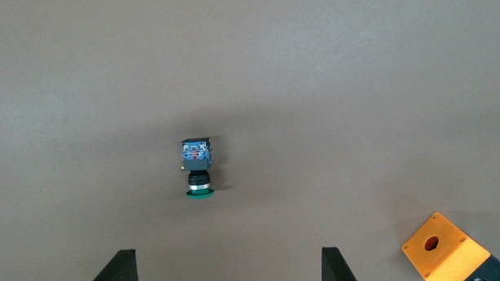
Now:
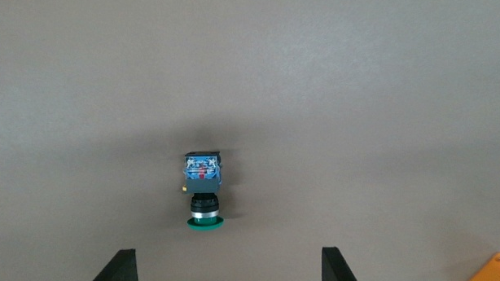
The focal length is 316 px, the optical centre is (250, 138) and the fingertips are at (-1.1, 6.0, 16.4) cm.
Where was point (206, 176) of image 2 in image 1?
[198, 157]
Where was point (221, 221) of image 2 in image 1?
[212, 192]
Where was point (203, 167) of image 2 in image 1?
[195, 151]
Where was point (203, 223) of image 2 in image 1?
[198, 193]
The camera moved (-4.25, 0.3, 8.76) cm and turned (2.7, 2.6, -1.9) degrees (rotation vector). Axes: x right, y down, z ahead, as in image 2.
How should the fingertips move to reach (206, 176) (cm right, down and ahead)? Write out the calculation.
Match in image 1: (198, 157)
Lens distortion: small
With the camera's turn undone = (198, 157) rotated by (-2.7, -2.6, 1.9) degrees = (182, 170)
Disparity in x = 182 - 206 = -24 px
Pixels from centre = 182 - 250 = -68 px
Depth = (focal length × move right - pixels from centre × move ahead) / disparity = (316 × (-4.25) - (-68) × 8.76) / (-24) = (-1343 - (-595.68)) / (-24) = -747.32 / (-24) = 31.1 cm
Right of the camera = (x - centre x) × depth / focal length = (206 - 250) × 31.1 / 316 = -4.3 cm
Down from the camera = (y - centre y) × depth / focal length = (176 - 138) × 31.1 / 316 = 3.7 cm
From the fingertips = (right, down, depth) - fingertips = (-4.3, 3.7, 31.1) - (-1.1, 6.0, 16.4) = (-3.2, -2.3, 14.7) cm
Between the fingers? no
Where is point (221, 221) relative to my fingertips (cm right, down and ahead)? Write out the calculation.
Match in image 1: (212, 192)
Lens distortion: small
With the camera's turn undone = (212, 192) rotated by (-2.7, -2.6, 1.9) degrees = (195, 206)
Disparity in x = 195 - 221 = -26 px
Pixels from centre = 195 - 250 = -55 px
Depth = (focal length × move right - pixels from centre × move ahead) / disparity = (316 × (-4.25) - (-55) × 8.76) / (-26) = (-1343 - (-481.8)) / (-26) = -861.2 / (-26) = 33.1 cm
Right of the camera = (x - centre x) × depth / focal length = (221 - 250) × 33.1 / 316 = -3.0 cm
Down from the camera = (y - centre y) × depth / focal length = (221 - 138) × 33.1 / 316 = 8.7 cm
From the fingertips = (right, down, depth) - fingertips = (-3.0, 8.7, 33.1) - (-1.1, 6.0, 16.4) = (-1.9, 2.7, 16.7) cm
Between the fingers? no
